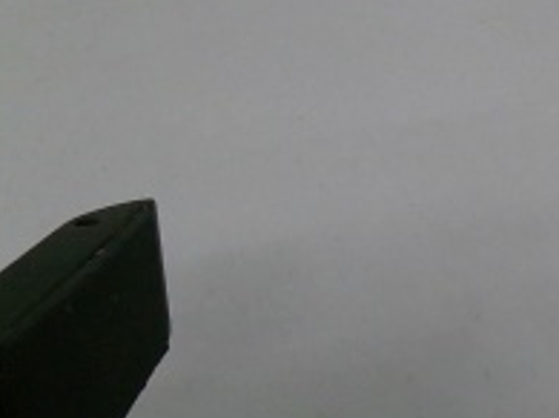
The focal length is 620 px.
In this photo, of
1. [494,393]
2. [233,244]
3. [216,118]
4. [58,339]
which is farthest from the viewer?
[216,118]

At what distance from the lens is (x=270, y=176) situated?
0.17 metres

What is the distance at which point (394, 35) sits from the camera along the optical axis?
19.6cm

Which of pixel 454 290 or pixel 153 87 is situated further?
pixel 153 87

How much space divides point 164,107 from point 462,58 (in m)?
0.09

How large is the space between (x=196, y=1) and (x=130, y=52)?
0.03m

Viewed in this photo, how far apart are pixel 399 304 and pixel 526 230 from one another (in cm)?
4.1

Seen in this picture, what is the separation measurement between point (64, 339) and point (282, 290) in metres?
0.08

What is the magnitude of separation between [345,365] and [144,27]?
4.73 inches

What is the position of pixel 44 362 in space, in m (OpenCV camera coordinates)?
(-0.024, 0.016, 0.071)

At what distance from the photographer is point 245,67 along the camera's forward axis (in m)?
0.19

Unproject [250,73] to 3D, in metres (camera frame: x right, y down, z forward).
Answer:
(-0.007, -0.040, 0.187)

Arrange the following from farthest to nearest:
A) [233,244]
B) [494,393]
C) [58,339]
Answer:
[233,244] > [494,393] > [58,339]

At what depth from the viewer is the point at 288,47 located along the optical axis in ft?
0.63

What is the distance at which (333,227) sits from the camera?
156 mm

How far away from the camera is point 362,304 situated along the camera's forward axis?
0.471 ft

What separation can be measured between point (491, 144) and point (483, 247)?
35 millimetres

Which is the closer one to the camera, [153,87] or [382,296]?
[382,296]

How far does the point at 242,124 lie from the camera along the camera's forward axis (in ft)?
0.57

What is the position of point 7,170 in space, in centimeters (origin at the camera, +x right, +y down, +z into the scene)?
(-6.5, -0.9, 16.7)

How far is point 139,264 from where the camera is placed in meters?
0.09

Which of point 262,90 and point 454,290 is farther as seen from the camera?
point 262,90

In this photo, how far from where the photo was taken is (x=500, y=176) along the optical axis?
16.4 cm
